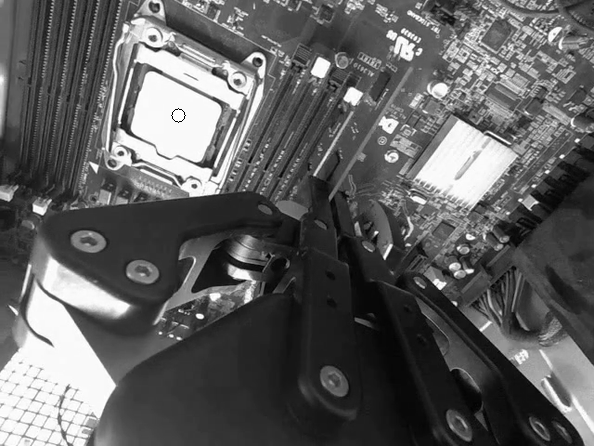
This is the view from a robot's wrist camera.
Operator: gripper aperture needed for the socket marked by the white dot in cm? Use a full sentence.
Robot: For the socket marked by the white dot, the width is 7.5 centimeters.
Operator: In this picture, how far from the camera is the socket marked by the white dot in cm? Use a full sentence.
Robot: The distance from the camera to the socket marked by the white dot is 20.3 centimeters.
